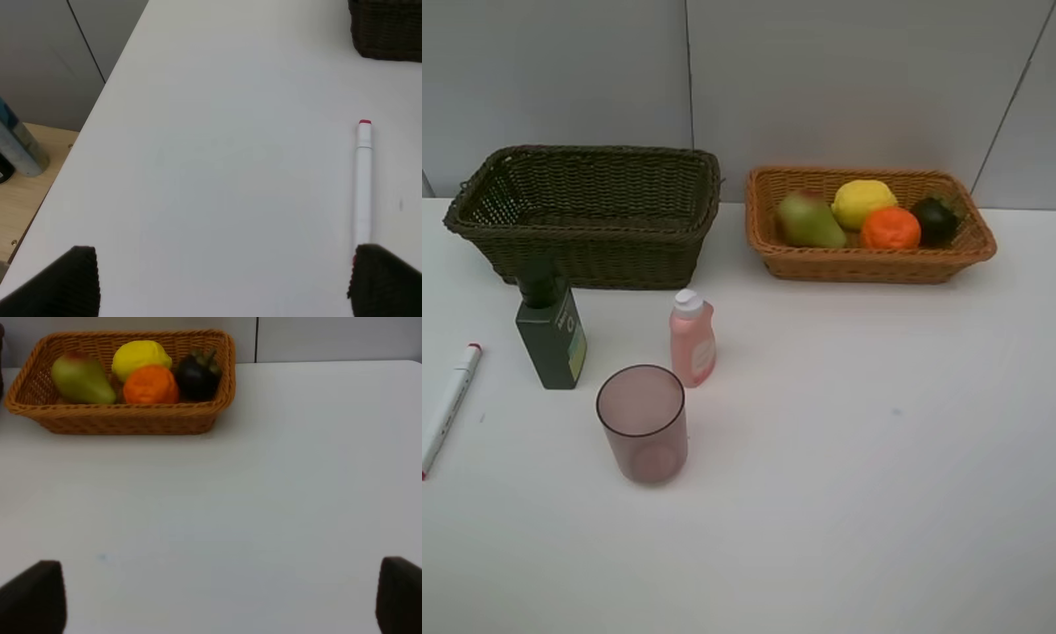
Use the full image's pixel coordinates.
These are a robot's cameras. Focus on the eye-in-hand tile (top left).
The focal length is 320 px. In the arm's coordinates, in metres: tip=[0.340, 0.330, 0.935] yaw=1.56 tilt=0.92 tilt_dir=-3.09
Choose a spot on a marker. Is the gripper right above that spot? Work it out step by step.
Marker: at (362, 181)
Spot straight below the gripper: (228, 310)
Offset right in the picture ≈ 0.136 m
Offset up in the picture ≈ 0.112 m
Picture right, in the arm's axes = (cos(yaw), sin(yaw)) = (cos(1.56), sin(1.56)) = (0.011, 1.000)
Picture up, in the arm's axes = (-sin(yaw), cos(yaw)) = (-1.000, 0.011)
Move = offset right × picture right + offset up × picture up = 0.136 × (0.011, 1.000) + 0.112 × (-1.000, 0.011) = (-0.111, 0.137) m
New position = tip + move = (0.340, 0.330) + (-0.111, 0.137) = (0.229, 0.467) m
Length of the move = √((-0.111)² + 0.137²) = 0.176 m
Lined up (within 0.02 m)? 0.176 ≥ 0.02, so no
